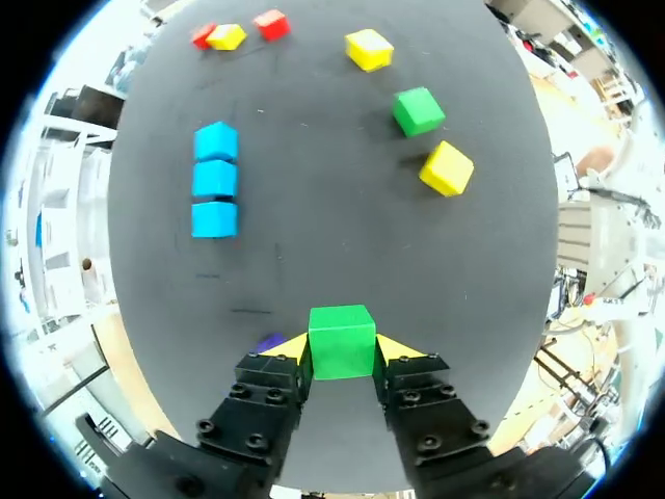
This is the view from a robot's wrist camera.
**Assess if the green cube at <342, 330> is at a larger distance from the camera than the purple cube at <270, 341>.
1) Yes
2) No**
2

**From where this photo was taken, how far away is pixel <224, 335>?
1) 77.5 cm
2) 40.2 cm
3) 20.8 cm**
3

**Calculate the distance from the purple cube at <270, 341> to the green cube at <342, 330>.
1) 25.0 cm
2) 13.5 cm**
2

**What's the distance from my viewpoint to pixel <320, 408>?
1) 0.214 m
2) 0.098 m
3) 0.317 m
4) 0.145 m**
1

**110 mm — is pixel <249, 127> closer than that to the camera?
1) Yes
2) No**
2

